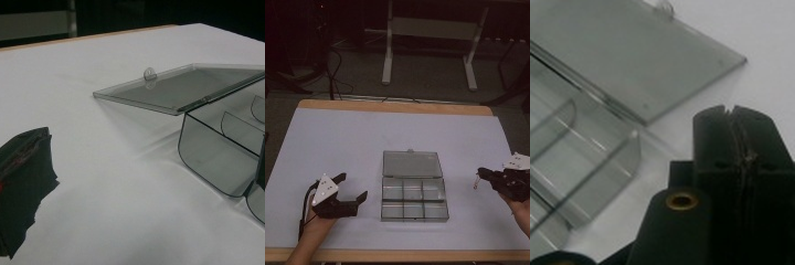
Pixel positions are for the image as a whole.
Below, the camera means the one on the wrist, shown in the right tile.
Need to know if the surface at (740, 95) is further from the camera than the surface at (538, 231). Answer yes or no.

Yes.

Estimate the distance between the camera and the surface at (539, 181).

10.1 inches.

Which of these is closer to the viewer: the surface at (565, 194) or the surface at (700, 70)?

The surface at (565, 194).

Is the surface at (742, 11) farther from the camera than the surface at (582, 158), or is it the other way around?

The surface at (742, 11).

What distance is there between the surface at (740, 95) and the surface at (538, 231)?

6.6 inches.

